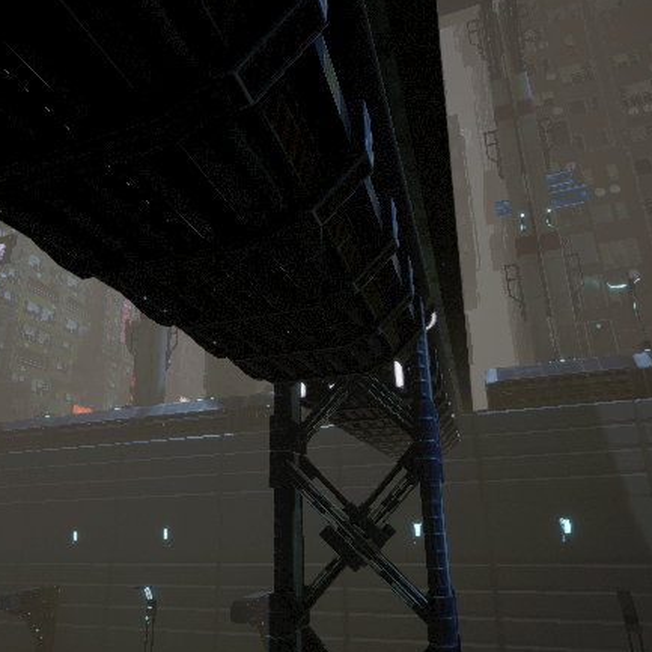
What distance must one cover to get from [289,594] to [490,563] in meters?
13.7

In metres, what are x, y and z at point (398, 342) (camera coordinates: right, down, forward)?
(1.11, 0.30, 7.42)

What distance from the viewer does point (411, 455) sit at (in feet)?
25.7

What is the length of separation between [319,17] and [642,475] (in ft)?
66.9

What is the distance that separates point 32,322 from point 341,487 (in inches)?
2043

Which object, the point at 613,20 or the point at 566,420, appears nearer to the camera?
the point at 566,420

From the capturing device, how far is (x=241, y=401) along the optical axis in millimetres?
25024

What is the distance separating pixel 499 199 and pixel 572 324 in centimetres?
3281

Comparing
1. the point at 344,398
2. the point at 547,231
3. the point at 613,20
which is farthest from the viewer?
the point at 613,20

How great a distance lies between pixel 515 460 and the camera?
19.2m

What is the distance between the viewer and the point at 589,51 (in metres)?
38.1

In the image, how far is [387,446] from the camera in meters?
17.0

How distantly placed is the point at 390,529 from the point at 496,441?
1296cm

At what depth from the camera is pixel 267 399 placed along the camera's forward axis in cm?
2422

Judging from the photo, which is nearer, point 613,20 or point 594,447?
point 594,447

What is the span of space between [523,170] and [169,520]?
89.7 ft

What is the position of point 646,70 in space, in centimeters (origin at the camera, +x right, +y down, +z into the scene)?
(2260, -1778, 3617)

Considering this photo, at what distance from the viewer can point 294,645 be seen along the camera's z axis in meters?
7.52

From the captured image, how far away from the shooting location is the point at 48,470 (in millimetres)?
25817

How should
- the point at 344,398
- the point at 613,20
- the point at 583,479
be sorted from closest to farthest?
the point at 344,398
the point at 583,479
the point at 613,20

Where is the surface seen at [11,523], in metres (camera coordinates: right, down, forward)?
(-17.50, 11.05, 25.60)

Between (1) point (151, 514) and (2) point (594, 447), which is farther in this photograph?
(1) point (151, 514)

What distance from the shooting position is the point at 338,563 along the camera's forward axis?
8.22 m
